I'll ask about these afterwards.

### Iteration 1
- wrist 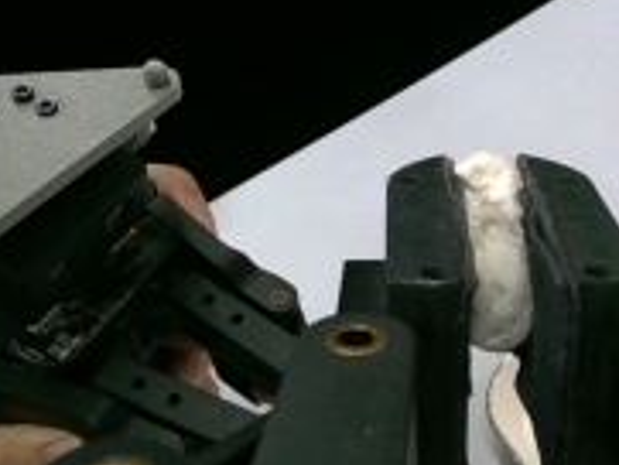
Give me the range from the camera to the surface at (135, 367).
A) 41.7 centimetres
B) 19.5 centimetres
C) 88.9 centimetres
B) 19.5 centimetres

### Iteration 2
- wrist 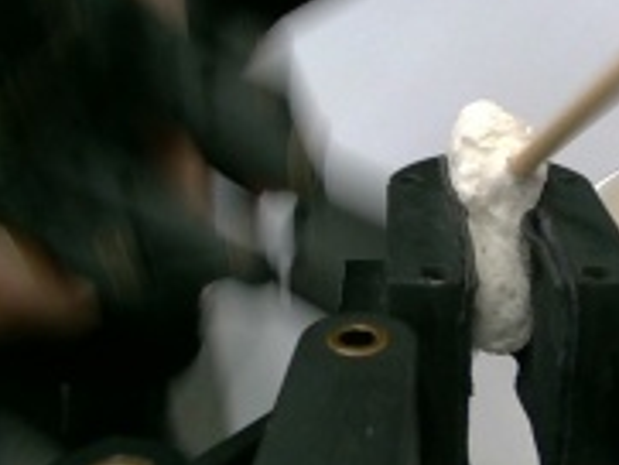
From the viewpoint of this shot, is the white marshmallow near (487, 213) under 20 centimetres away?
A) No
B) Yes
B) Yes
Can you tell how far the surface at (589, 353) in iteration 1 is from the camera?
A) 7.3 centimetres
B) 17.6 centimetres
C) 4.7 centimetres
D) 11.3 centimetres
A) 7.3 centimetres

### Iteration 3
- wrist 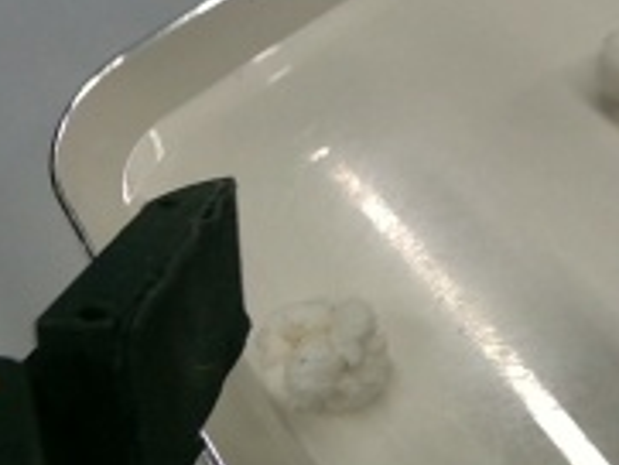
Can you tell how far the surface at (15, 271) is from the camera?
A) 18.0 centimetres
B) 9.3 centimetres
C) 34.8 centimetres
A) 18.0 centimetres
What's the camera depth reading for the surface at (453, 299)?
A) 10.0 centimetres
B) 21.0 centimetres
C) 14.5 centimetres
C) 14.5 centimetres
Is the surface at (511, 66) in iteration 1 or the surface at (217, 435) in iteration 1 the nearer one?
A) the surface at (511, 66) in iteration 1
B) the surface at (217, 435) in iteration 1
B) the surface at (217, 435) in iteration 1
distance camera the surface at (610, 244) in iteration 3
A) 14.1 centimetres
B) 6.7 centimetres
A) 14.1 centimetres

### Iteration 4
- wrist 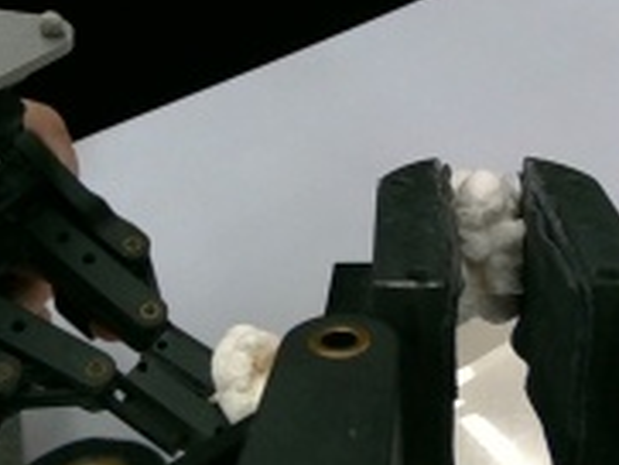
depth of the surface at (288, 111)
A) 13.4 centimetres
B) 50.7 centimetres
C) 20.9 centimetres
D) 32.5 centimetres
B) 50.7 centimetres
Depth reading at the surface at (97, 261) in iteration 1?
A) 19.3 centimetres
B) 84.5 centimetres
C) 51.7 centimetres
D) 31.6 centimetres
A) 19.3 centimetres
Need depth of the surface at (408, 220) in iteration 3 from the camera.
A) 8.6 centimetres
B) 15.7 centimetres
B) 15.7 centimetres
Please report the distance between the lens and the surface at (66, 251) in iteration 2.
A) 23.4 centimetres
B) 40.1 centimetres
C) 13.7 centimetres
C) 13.7 centimetres
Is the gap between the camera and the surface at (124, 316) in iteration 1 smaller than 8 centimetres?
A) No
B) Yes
A) No
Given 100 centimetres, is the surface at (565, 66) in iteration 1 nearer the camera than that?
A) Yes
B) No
A) Yes
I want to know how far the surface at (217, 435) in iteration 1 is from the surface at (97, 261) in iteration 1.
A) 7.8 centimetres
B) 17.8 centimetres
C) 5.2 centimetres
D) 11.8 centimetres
C) 5.2 centimetres
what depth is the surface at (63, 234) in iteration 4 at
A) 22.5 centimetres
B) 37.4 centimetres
A) 22.5 centimetres
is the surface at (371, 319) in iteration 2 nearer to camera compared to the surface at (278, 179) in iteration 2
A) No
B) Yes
B) Yes
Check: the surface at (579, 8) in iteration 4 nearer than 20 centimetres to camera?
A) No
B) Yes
A) No
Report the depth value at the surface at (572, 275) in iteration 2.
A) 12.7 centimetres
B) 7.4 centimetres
B) 7.4 centimetres
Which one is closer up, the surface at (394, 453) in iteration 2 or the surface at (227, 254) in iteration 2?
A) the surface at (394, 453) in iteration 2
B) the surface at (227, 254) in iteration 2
A) the surface at (394, 453) in iteration 2
